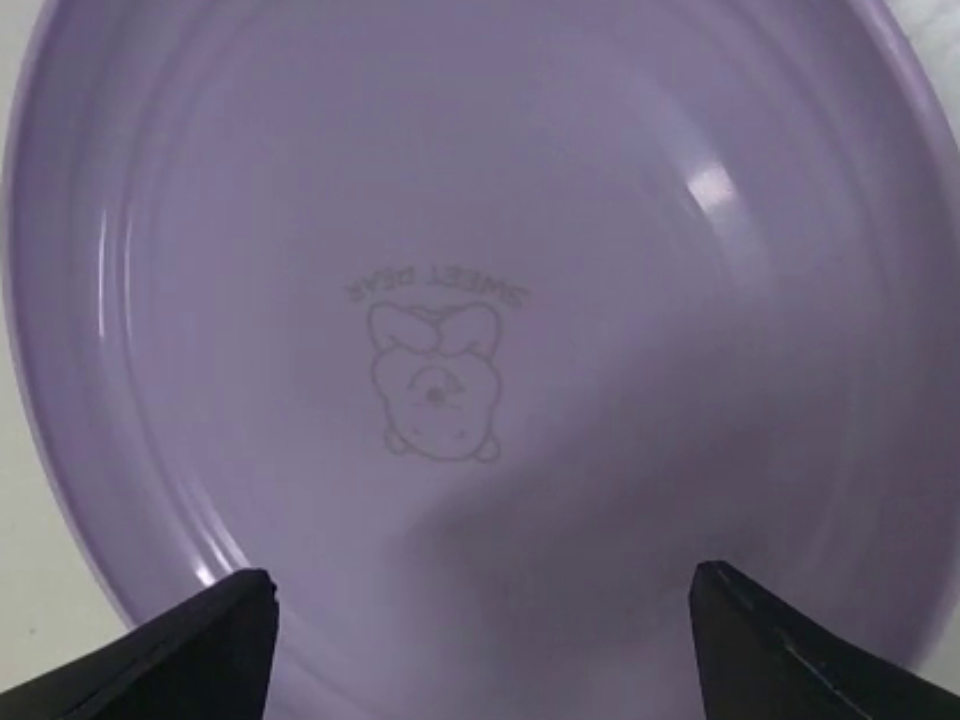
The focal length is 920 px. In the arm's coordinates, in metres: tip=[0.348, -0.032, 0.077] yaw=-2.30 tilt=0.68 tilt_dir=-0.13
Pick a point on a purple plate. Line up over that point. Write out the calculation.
Purple plate: pixel (488, 268)
Where the gripper would land: (569, 506)
Offset right in the picture ≈ -0.015 m
Offset up in the picture ≈ 0.047 m
Picture right, in the arm's axes = (cos(yaw), sin(yaw)) = (cos(-2.30), sin(-2.30)) = (-0.666, -0.746)
Picture up, in the arm's axes = (-sin(yaw), cos(yaw)) = (0.746, -0.666)
Move = offset right * picture right + offset up * picture up = -0.015 * (-0.666, -0.746) + 0.047 * (0.746, -0.666) = (0.045, -0.020) m
New position = tip + move = (0.348, -0.032) + (0.045, -0.020) = (0.393, -0.052) m
Length of the move = sqrt(0.045^2 + (-0.020)^2) = 0.049 m
Already lined up (within 0.02 m)? 0.049 >= 0.02, so no
